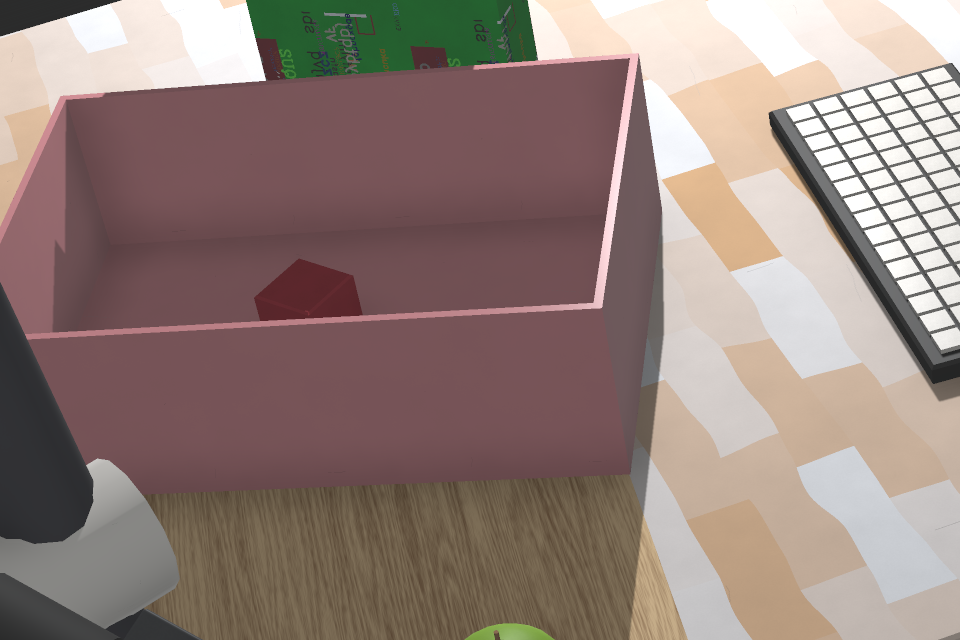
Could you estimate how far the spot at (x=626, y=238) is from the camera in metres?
approx. 1.51 m
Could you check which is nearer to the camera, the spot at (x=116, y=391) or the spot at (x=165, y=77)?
the spot at (x=116, y=391)
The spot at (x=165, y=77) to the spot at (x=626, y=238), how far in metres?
approx. 0.54 m
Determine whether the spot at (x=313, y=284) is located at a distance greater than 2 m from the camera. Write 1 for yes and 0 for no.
0
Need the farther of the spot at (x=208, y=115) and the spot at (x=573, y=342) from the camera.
the spot at (x=208, y=115)
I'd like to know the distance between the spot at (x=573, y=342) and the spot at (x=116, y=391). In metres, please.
approx. 0.27 m
